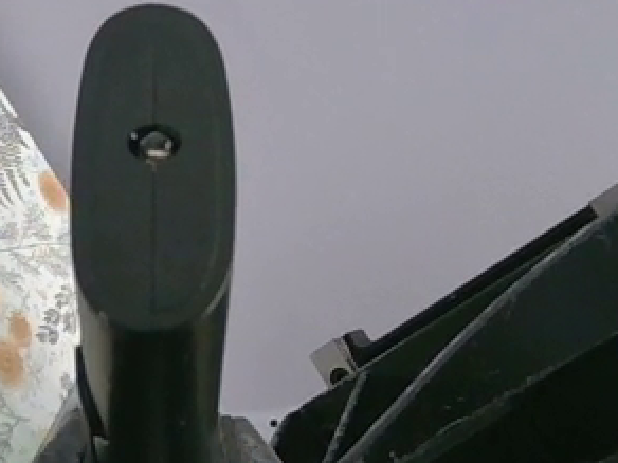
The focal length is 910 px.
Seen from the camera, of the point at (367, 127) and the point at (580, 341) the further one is the point at (367, 127).
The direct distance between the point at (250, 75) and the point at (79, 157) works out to 76 cm.
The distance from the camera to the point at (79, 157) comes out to 8 cm.
